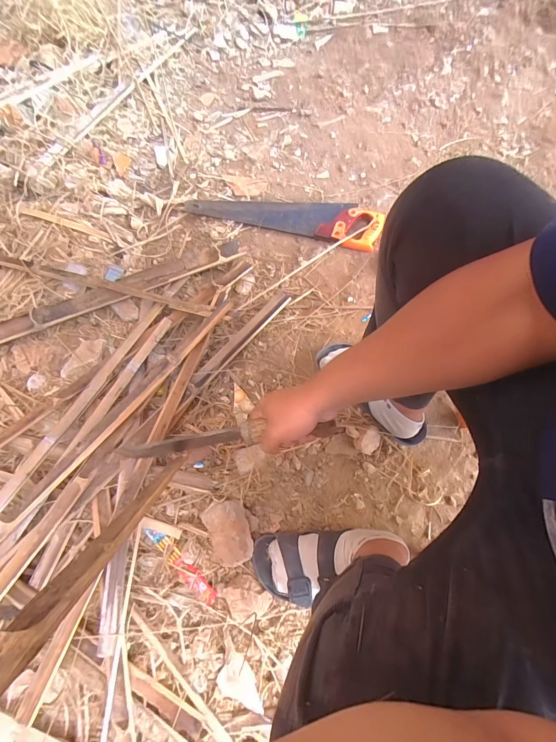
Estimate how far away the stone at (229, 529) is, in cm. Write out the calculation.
Endpoints: (218, 501), (238, 566)
Physical size ≈ 11.6 cm
Apparent size = √((238 - 218)² + (566 - 501)²) = 68 px
Focal length ≈ 330 px
Depth = focal length × physical size / apparent size = 330 × 11.6 / 68 = 56.3 cm
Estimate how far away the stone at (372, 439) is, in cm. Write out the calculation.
Endpoints: (374, 427), (368, 455)
Physical size ≈ 5.8 cm
Apparent size = √((374 - 368)² + (455 - 427)²) = 29 px
Depth = focal length × physical size / apparent size = 330 × 5.8 / 29 = 66.0 cm
